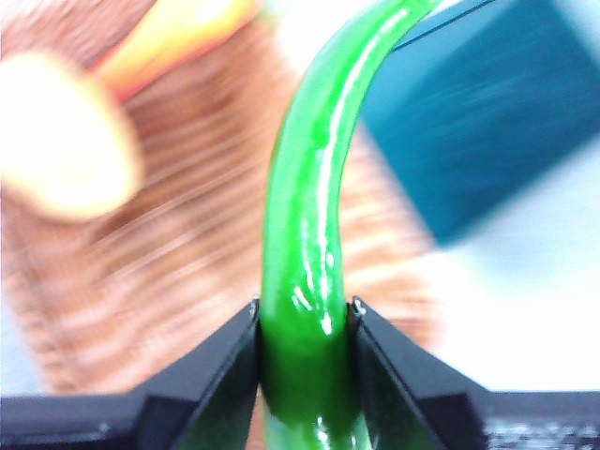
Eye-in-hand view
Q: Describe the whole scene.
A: A gripper with dark fingers holds a long, shiny, curved green object that looks like a chili pepper. Behind it, out of focus, is a brown ridged surface with a pale rounded object and an orange-yellow elongated object on it. A dark teal, flat-sided object lies to the right on a pale surface.
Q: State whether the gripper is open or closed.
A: Closed around an object
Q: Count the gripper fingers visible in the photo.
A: Two
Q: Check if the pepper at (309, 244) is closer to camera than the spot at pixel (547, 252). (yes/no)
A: Yes
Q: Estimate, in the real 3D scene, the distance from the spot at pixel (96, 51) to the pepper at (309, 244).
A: 22.5cm
